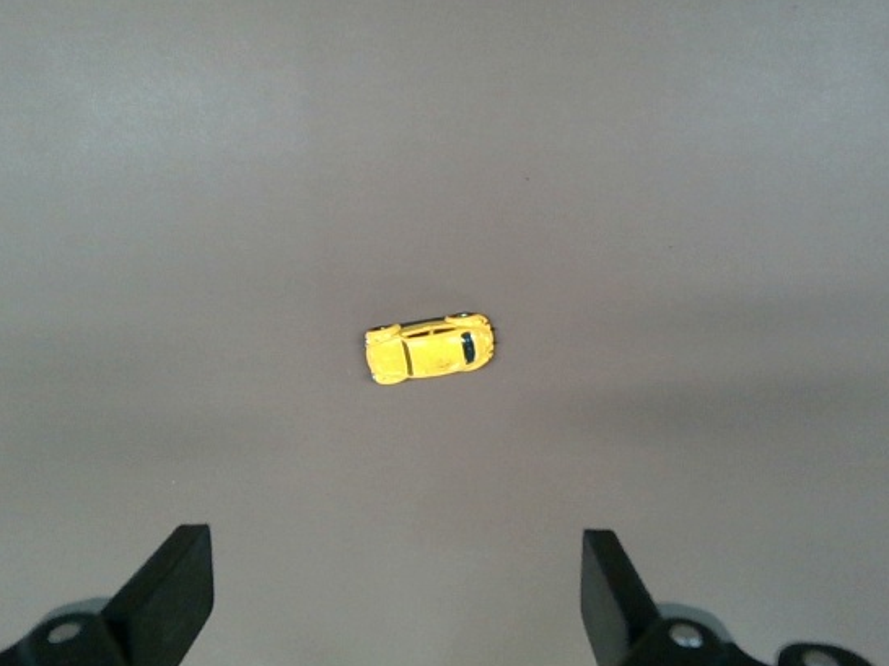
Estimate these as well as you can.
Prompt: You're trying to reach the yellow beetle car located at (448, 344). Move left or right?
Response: right

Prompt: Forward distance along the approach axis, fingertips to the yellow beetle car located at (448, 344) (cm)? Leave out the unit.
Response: 33.3

